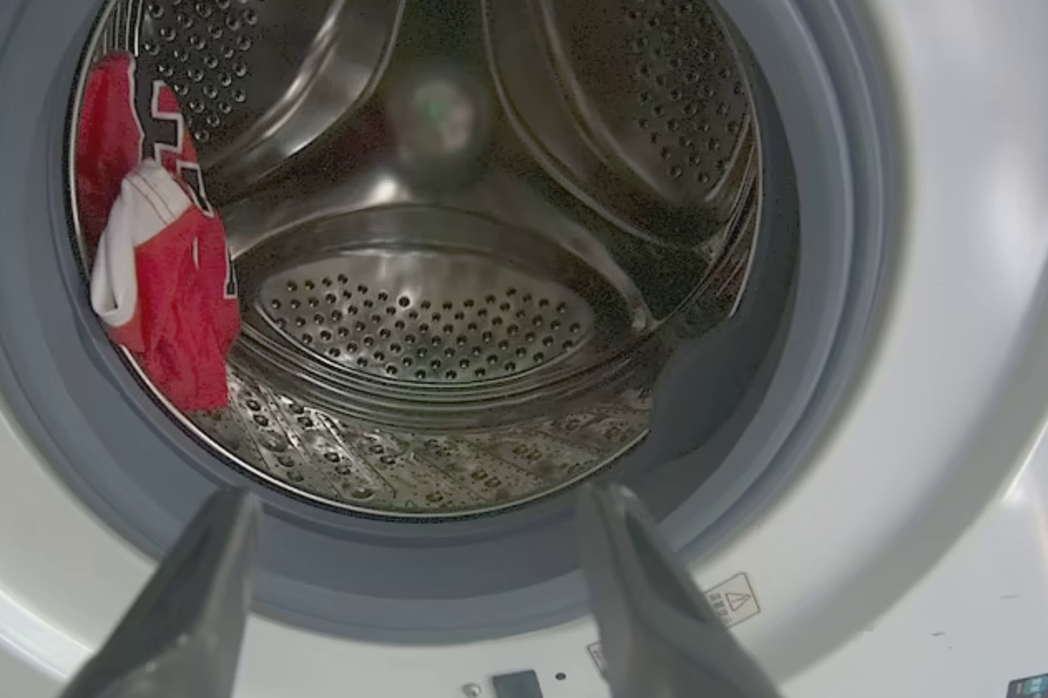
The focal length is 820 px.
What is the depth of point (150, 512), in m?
0.369
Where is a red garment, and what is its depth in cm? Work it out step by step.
Location: (153, 230)
Endpoints: (123, 55), (182, 409)
Span in the image = √((182 − 123)² + (409 − 55)²) = 359 px
Real span ≈ 18.5 cm
Distance from the camera = focal length × real span / span in the image = 820 × 18.5 / 359 = 42.3 cm
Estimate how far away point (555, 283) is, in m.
0.718
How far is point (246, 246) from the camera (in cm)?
69.6
